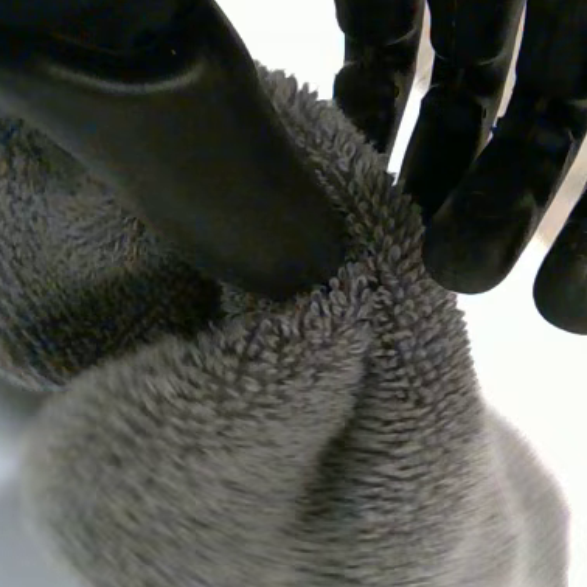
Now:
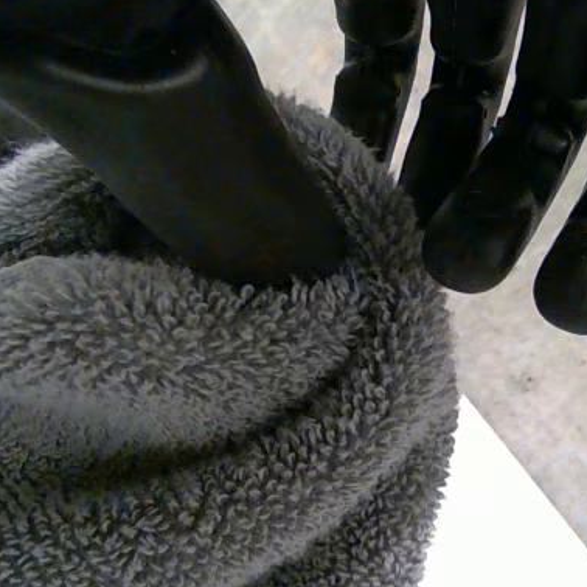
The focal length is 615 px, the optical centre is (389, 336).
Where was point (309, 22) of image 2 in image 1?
out of view
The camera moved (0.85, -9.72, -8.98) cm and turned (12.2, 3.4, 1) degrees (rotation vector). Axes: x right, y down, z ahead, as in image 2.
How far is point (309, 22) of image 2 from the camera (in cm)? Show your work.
In image 1: out of view, so can't triangulate
Depth by eye ≈ 85.2 cm
